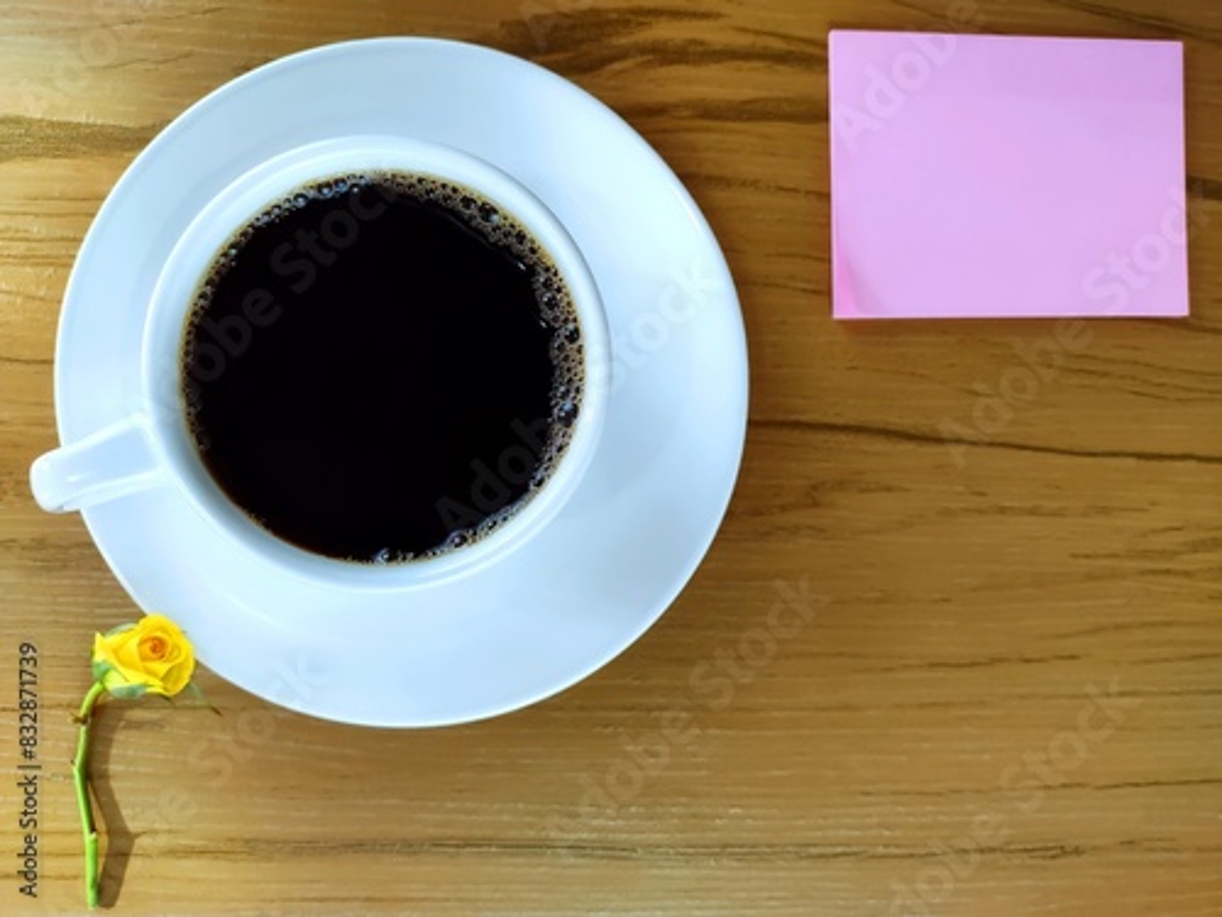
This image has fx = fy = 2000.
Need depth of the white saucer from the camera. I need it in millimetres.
It's about 429 mm away.

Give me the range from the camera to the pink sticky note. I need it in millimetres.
Looks like 451 mm.

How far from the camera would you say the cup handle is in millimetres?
The camera is 395 mm from the cup handle.

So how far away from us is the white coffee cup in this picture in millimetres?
405 mm or so.

